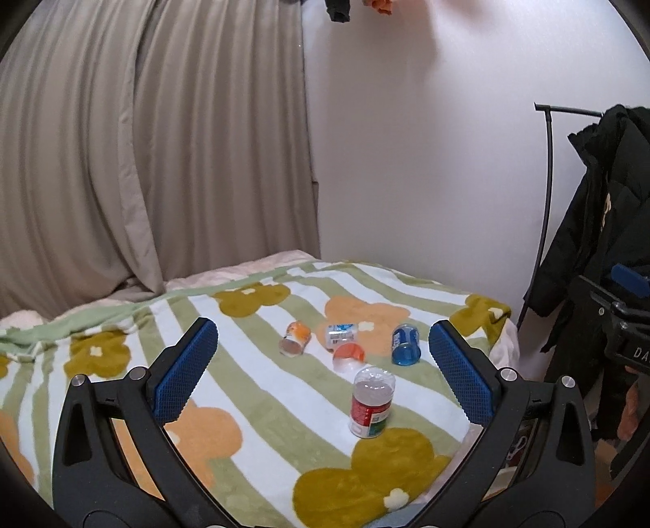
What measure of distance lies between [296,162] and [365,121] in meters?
0.47

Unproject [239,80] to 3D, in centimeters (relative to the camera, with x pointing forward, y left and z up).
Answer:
(96.8, 44.0, 92.8)

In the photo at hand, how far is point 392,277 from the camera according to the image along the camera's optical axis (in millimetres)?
900

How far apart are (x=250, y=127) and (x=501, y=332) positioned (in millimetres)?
1359

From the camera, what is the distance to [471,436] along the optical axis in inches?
12.45

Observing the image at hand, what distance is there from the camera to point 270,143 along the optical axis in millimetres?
1191

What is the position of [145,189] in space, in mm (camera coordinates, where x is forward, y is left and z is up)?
(845, 780, 312)

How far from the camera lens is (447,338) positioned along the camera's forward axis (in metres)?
0.09

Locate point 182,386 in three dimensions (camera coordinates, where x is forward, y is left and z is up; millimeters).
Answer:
(71, 50, -44)

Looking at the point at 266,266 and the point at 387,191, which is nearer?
the point at 387,191

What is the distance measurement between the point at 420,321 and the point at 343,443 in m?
0.42

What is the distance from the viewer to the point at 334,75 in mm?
1037

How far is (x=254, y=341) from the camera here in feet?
2.00

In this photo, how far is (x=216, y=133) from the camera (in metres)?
0.99

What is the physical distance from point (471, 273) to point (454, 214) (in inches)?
9.31

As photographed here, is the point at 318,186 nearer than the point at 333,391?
No

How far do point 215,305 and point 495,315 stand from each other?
0.83 metres

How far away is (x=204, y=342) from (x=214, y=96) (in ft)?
4.14

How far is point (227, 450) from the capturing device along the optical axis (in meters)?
0.30

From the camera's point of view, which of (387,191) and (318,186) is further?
(318,186)

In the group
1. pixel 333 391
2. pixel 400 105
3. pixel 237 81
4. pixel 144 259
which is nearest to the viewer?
pixel 333 391

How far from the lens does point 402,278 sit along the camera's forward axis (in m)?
0.90

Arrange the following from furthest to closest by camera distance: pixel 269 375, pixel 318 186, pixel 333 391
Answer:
1. pixel 318 186
2. pixel 269 375
3. pixel 333 391
